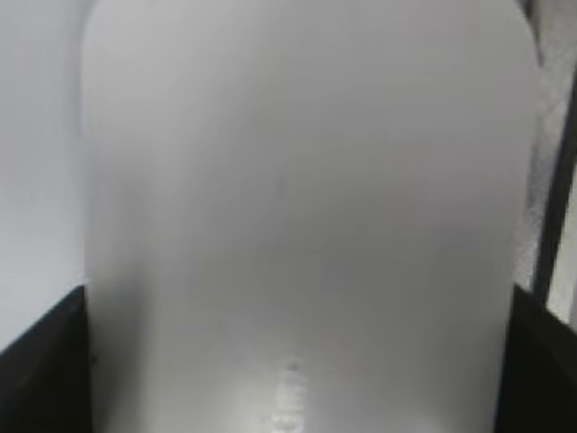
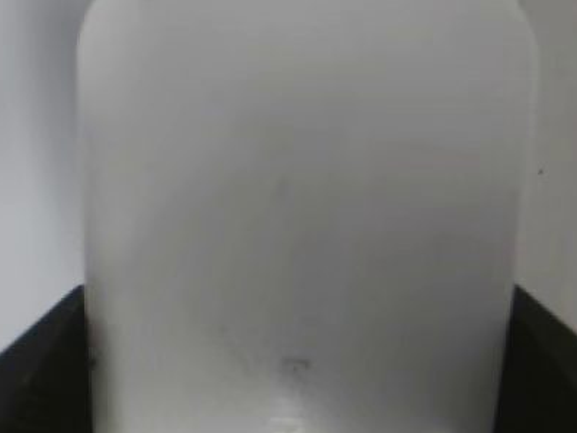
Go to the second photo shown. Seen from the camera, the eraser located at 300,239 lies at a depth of 102 millimetres.
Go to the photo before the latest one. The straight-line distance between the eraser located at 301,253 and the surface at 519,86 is 37 millimetres.
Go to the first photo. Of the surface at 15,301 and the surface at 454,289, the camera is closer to the surface at 454,289.
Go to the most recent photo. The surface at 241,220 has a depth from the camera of 102 millimetres.
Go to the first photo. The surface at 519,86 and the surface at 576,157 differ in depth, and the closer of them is the surface at 519,86.
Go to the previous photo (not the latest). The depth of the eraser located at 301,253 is 101 millimetres.
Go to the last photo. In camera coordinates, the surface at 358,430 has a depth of 111 millimetres.
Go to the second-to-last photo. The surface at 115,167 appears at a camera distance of 99 millimetres.
